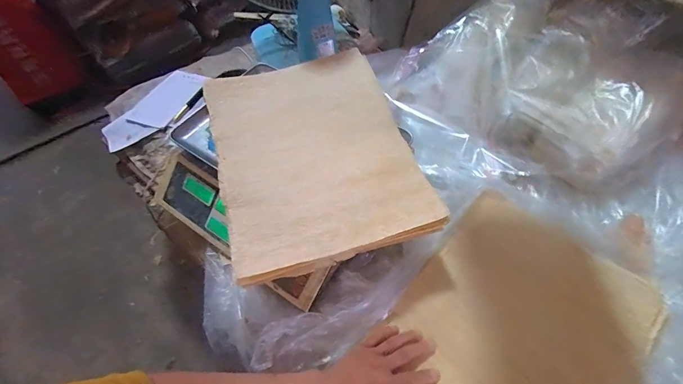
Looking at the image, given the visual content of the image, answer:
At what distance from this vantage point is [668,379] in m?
0.414

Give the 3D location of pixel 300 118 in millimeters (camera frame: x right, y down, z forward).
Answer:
(-67, -120, 544)

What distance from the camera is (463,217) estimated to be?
0.558 meters

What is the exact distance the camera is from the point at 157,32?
134.4 centimetres

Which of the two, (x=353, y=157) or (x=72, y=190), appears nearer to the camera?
(x=353, y=157)

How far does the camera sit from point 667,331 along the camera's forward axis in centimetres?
45.7

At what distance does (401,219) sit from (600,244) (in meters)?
0.364

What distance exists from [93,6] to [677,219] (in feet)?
5.529

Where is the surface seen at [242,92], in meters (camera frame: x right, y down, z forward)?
(-0.170, -0.172, 0.572)

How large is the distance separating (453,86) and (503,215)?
0.979 ft

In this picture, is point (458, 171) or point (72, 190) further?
point (72, 190)

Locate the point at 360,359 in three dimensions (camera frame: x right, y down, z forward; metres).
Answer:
(0.024, 0.210, 0.417)

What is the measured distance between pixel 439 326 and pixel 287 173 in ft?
1.032

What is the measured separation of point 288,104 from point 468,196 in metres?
0.339

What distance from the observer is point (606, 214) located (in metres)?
0.554

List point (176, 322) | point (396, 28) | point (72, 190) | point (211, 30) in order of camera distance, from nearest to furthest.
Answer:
point (396, 28), point (176, 322), point (72, 190), point (211, 30)

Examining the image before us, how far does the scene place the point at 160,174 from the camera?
0.649 m

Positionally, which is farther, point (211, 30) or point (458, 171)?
point (211, 30)

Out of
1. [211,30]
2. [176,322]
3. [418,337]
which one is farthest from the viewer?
[211,30]

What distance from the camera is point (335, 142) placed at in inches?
20.36

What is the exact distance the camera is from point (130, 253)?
104.4 cm

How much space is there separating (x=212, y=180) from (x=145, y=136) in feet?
0.925

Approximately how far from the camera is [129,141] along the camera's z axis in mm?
694
